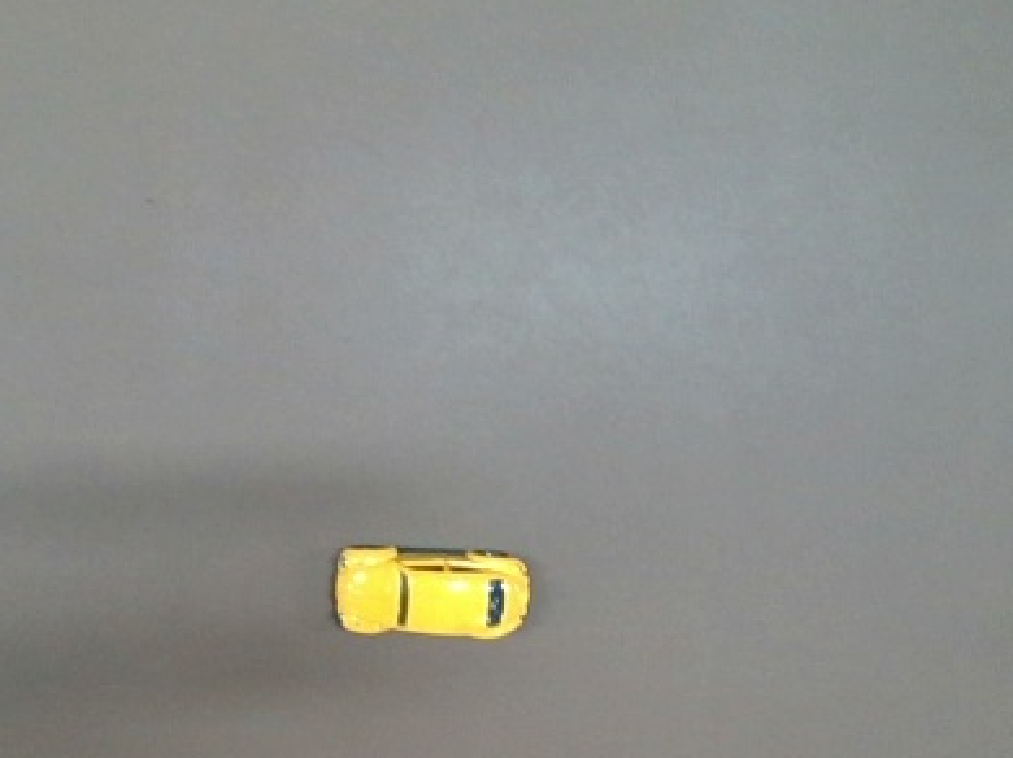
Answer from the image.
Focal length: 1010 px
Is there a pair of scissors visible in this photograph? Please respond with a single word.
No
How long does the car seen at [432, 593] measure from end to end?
About 109 millimetres
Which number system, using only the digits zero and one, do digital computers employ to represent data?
The binary system
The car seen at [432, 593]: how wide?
About 44 millimetres
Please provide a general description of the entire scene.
The photograph shows a plain grey surface viewed from above, with a yellow toy car resting in the lower part of the frame. Soft shadows fall across the lower left, while a faint patch of reflected light brightens the upper area. The remainder of the surface is largely empty.
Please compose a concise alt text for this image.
A small yellow toy car rests on a plain grey surface, viewed from above.
